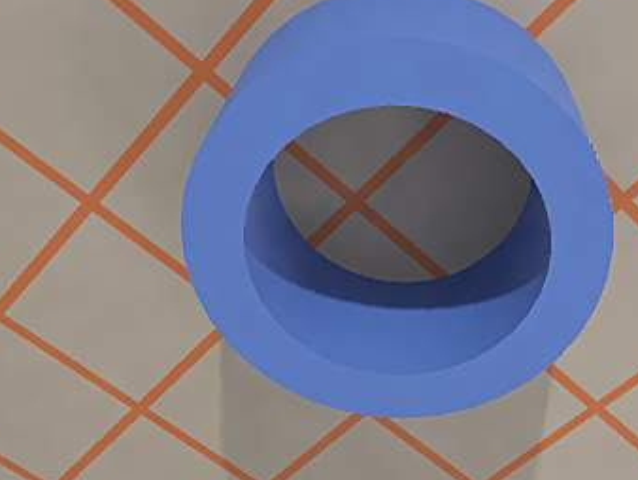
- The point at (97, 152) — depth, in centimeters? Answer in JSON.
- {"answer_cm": 26.5}
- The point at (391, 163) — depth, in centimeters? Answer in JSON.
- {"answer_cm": 25.5}
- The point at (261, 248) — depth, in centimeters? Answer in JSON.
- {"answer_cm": 23.7}
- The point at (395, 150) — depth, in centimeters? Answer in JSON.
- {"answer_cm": 25.3}
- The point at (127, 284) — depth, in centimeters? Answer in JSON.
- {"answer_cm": 28.6}
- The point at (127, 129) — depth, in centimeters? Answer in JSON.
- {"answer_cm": 26.0}
